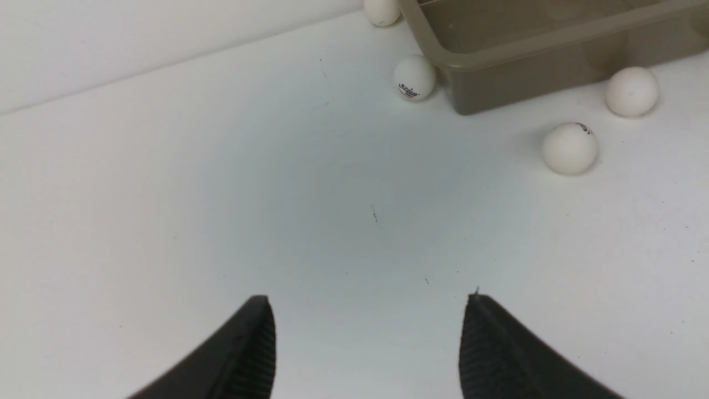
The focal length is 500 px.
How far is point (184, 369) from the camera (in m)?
0.083
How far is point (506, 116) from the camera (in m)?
0.444
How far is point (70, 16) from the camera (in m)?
0.475
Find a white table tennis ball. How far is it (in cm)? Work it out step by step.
Position in the image: (569, 148)
Endpoints: (570, 122), (570, 174)
Span in pixels = 174 - 122 = 52 px
True span ~ 4.0 cm
Distance = focal length * true span / span in pixels = 500 * 4.0 / 52 = 38.5 cm
